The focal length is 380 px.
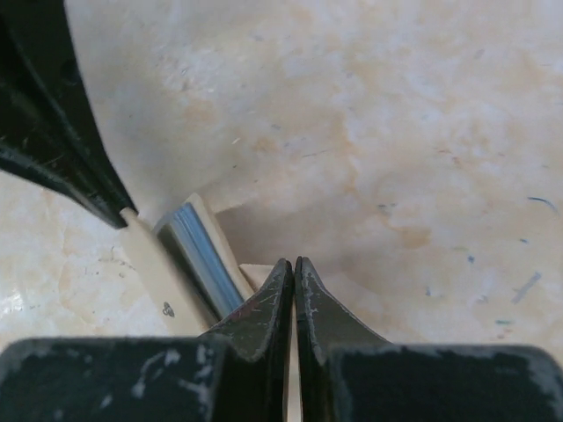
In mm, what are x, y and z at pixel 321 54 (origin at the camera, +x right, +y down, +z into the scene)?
(26, -101, 246)

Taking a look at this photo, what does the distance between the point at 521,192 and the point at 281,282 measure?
0.20 meters

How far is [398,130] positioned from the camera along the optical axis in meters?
0.24

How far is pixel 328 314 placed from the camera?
89 mm

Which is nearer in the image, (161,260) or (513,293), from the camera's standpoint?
(161,260)

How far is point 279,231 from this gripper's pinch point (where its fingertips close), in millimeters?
94

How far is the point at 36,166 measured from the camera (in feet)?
0.50

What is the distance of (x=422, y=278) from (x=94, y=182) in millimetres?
189

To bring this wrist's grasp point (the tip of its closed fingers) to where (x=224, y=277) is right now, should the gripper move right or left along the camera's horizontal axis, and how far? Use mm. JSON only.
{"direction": "left", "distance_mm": 33}

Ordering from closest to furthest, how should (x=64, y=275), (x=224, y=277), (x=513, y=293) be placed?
(x=224, y=277), (x=513, y=293), (x=64, y=275)

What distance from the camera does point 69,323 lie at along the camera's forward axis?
0.25m

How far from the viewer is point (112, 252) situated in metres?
0.25

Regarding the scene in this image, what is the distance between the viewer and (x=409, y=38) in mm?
242

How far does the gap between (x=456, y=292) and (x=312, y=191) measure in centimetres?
11.1

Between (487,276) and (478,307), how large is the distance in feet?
0.07

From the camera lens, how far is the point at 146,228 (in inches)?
7.77

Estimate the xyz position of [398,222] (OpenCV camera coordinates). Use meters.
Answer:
(0.074, 0.007, 0.236)

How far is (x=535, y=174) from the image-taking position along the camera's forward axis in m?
0.23

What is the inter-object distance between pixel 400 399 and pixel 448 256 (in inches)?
8.84

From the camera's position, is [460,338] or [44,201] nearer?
[460,338]

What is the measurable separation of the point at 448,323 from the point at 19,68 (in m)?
0.24

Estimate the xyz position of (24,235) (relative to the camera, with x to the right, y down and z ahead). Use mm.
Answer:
(-168, 16, 257)

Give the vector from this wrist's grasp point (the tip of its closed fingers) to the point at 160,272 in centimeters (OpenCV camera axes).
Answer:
(-6.6, 0.9, 4.5)

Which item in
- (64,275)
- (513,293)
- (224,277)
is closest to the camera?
(224,277)

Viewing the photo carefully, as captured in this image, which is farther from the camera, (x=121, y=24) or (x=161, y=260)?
(x=121, y=24)

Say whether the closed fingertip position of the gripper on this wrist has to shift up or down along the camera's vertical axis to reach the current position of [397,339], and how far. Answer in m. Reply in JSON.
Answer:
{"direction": "down", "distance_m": 0.059}

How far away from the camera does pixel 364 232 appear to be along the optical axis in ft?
0.78
